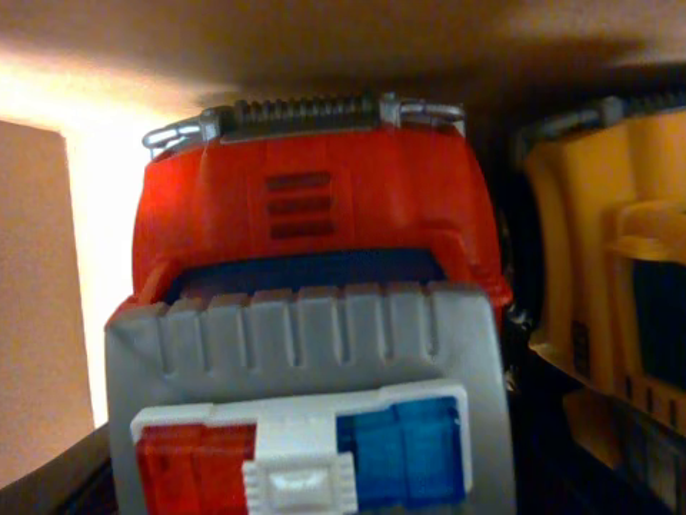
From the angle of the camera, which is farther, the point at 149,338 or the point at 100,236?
the point at 100,236

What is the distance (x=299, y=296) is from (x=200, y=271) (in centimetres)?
1.8

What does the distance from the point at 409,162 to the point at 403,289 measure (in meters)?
0.022

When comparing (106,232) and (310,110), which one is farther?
(106,232)

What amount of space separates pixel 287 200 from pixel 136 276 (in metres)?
0.026

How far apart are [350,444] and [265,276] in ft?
0.085

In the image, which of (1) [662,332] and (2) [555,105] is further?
(2) [555,105]

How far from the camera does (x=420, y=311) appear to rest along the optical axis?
0.059 metres

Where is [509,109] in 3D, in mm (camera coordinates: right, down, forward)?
(37, -33, 102)

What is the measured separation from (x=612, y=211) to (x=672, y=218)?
0.036 ft

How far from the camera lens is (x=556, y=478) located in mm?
65

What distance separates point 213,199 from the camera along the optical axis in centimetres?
6.8

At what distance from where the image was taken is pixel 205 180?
0.069 meters

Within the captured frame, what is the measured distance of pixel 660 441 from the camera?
6.5 centimetres

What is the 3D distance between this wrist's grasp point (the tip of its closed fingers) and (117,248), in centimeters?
7.8

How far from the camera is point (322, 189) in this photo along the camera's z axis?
69mm

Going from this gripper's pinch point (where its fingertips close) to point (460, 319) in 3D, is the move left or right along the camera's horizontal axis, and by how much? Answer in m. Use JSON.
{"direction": "right", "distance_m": 0.017}

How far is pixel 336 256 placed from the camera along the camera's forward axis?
0.225 ft

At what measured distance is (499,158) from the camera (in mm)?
104

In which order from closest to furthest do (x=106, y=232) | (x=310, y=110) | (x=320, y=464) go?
(x=320, y=464), (x=310, y=110), (x=106, y=232)

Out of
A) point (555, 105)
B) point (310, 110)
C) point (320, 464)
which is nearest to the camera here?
point (320, 464)

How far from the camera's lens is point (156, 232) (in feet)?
0.230

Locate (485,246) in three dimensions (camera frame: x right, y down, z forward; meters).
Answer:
(0.022, -0.002, 0.073)

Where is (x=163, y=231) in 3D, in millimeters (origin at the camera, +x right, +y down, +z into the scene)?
(-27, -4, 70)

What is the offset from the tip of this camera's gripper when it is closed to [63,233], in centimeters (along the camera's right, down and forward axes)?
(-7.3, -4.1, 2.8)

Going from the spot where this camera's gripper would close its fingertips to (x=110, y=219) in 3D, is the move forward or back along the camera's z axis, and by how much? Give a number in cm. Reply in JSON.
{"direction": "forward", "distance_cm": 3.1}
